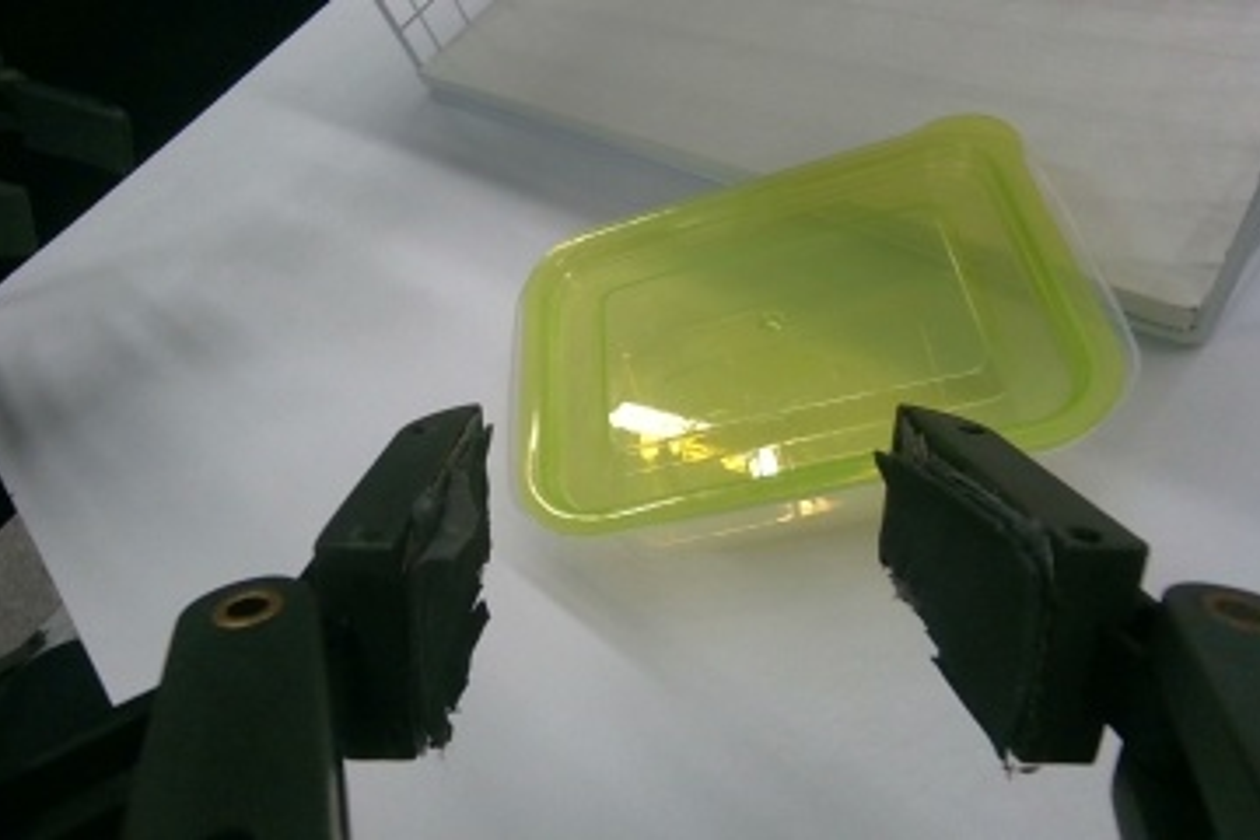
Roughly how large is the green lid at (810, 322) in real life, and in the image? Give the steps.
Physical size ≈ 15.2 cm
Edges: (520, 385), (1078, 265)
Size in the image = √((1078 - 520)² + (385 - 265)²) = 571 px
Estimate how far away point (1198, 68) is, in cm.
25.0
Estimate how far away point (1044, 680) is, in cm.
7.1
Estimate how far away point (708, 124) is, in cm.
32.5
